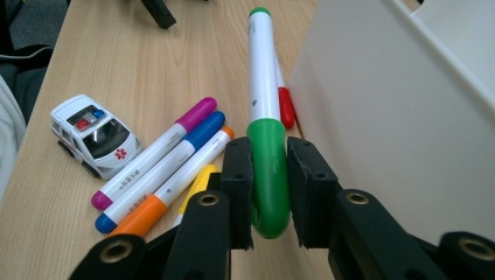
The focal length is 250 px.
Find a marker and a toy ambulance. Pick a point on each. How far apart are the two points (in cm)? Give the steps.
Marker: at (119, 183), depth ≈ 18.4 cm
Toy ambulance: at (97, 139), depth ≈ 18.1 cm
Difference in the image plane ≈ 3.5 cm
Depth difference = 18.4 - 18.1 = 0.3 cm
Total distance = sqrt(difference in the image plane^2 + depth difference^2) = sqrt(3.5^2 + 0.3^2) = 3.5 cm
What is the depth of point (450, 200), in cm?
11.1
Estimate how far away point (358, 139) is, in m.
0.166
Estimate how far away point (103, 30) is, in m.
0.291
